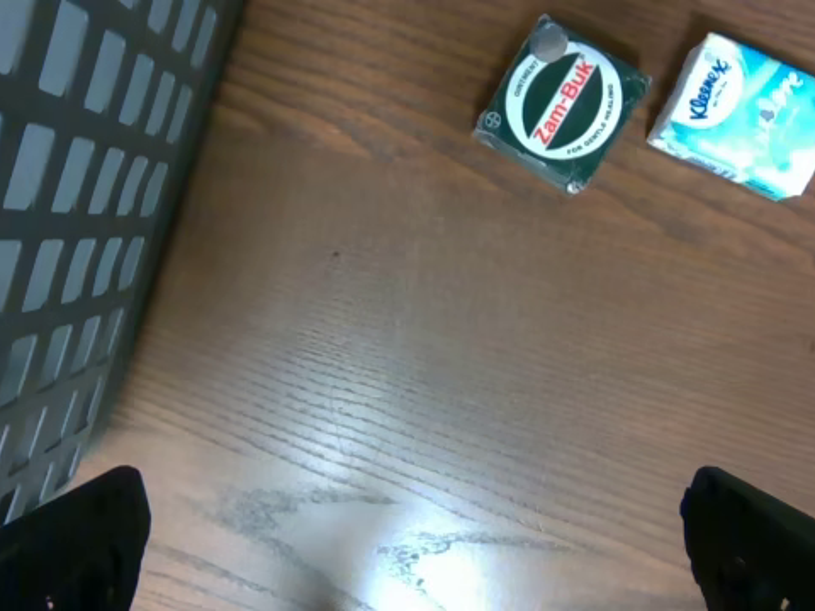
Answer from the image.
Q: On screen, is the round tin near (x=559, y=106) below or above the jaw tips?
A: In the shot, the round tin near (x=559, y=106) is above the jaw tips.
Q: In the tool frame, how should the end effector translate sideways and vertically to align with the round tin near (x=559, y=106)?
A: It's 7.2 centimeters right and 4.3 centimeters up.
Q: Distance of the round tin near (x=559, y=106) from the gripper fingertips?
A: 22.5 centimeters in a straight line.
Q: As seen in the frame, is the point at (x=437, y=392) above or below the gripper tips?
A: The point at (x=437, y=392) appears above the gripper tips in the frame.
